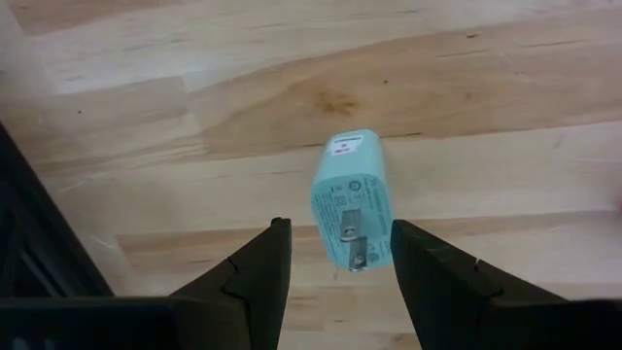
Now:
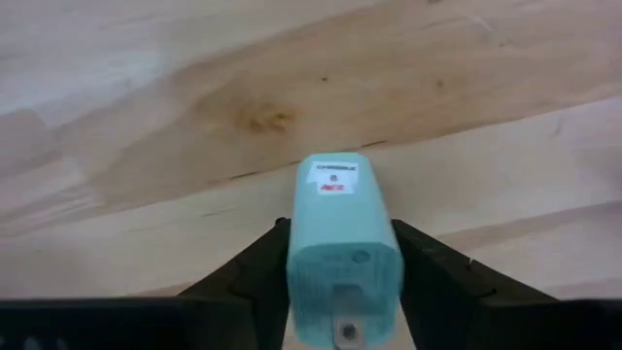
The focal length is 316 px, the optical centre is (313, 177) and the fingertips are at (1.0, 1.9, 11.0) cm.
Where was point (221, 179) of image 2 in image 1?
[296, 145]
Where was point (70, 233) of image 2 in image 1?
[175, 173]
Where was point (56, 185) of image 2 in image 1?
[178, 133]
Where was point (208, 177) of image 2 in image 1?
[286, 142]
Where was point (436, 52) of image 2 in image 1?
[468, 72]
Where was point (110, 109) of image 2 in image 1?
[233, 82]
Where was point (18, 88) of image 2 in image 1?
[177, 61]
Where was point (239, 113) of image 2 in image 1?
[319, 98]
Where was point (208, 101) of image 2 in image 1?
[300, 86]
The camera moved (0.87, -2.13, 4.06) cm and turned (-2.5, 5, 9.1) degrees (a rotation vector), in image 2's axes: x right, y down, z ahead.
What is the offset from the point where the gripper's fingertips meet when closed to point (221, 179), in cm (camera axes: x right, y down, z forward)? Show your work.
In image 1: (296, 145)
Lens distortion: small
Corrected for the turn = (296, 145) rotated by (2.5, -5, -9.1) degrees = (262, 136)
Shift in y = 136 − 179 = -43 px
Pixels from centre = 136 − 177 = -41 px
Depth = (focal length × move down − pixels from centre × move ahead) / shift = (316 × (-2.13) − (-41) × 4.06) / (-43) = (-673.08 − (-166.46)) / (-43) = -506.62 / (-43) = 11.8 cm
Right of the camera = (x − centre x) × depth / focal length = (221 − 313) × 11.8 / 316 = -3.4 cm
Down from the camera = (y − centre y) × depth / focal length = (179 − 177) × 11.8 / 316 = 0.1 cm
From the fingertips = (right, down, depth) − fingertips = (-3.4, 0.1, 11.8) − (1.0, 1.9, 11.0) = (-4.4, -1.8, 0.8) cm
Between the fingers? maybe
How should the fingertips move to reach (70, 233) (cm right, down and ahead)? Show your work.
In image 1: (175, 173)
Lens distortion: small
Corrected for the turn = (175, 173) rotated by (2.5, -5, -9.1) degrees = (141, 184)
Shift in x = 141 − 70 = 71 px
Pixels from centre = 141 − 313 = -172 px
Depth = (focal length × move right − pixels from centre × move ahead) / shift = (316 × 0.87 − (-172) × 4.06) / 71 = (274.92 − (-698.32)) / 71 = 973.24 / 71 = 13.7 cm
Right of the camera ≈ -10.7 cm
Down from the camera ≈ 2.5 cm
From the fingertips = (right, down, depth) − fingertips = (-10.7, 2.5, 13.7) − (1.0, 1.9, 11.0) = (-11.7, 0.6, 2.7) cm
Between the fingers? no
